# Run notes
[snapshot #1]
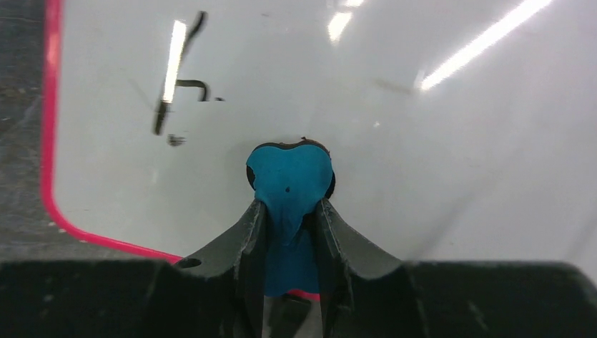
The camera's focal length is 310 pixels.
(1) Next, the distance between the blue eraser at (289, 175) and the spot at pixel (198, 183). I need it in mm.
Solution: 48 mm
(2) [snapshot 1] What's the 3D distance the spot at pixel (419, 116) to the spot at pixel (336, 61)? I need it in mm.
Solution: 43 mm
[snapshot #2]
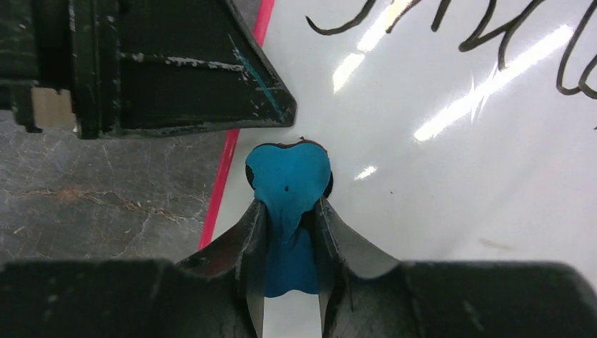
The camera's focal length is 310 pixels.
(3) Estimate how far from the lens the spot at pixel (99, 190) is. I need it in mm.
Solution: 236 mm
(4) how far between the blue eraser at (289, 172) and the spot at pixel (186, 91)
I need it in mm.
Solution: 52 mm
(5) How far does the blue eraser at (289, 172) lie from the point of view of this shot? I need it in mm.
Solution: 133 mm
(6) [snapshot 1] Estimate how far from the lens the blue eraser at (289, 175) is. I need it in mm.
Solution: 133 mm
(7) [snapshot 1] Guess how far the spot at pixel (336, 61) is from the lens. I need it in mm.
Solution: 130 mm
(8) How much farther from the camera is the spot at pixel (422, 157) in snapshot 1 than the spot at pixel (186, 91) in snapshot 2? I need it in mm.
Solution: 29 mm
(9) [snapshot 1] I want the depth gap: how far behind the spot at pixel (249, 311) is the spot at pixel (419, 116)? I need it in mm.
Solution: 56 mm
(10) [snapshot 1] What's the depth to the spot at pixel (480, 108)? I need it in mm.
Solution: 132 mm
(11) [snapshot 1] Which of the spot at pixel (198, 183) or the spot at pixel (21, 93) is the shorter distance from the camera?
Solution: the spot at pixel (198, 183)
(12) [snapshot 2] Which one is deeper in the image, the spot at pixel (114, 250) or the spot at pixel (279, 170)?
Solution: the spot at pixel (114, 250)
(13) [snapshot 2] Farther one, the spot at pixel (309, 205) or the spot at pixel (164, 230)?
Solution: the spot at pixel (164, 230)
